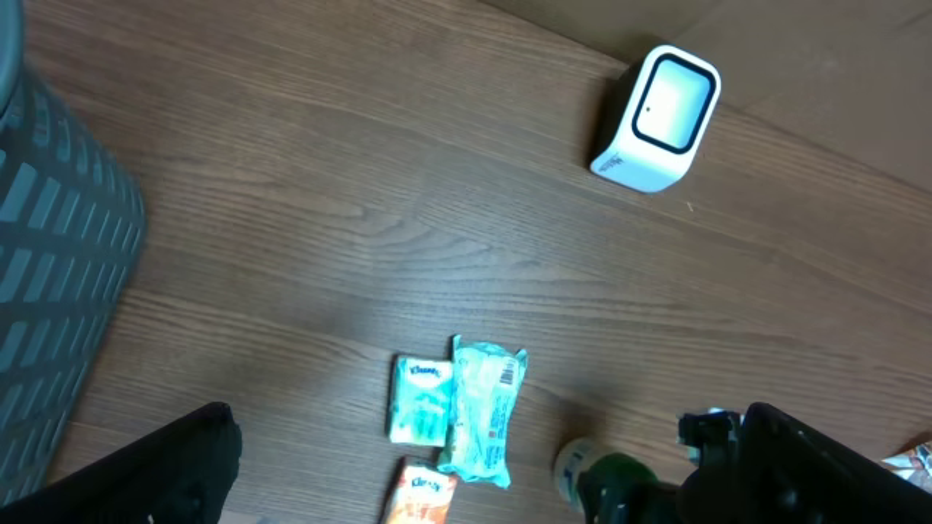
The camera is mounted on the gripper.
Please find the distance between the grey bin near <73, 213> and the gripper's fingertips.

about 28.5 cm

Is the green packet near <490, 370> on the gripper's right or left side?

right

How far forward of the tool tip is the green packet near <490, 370>, along the tool axis?

about 28.4 cm

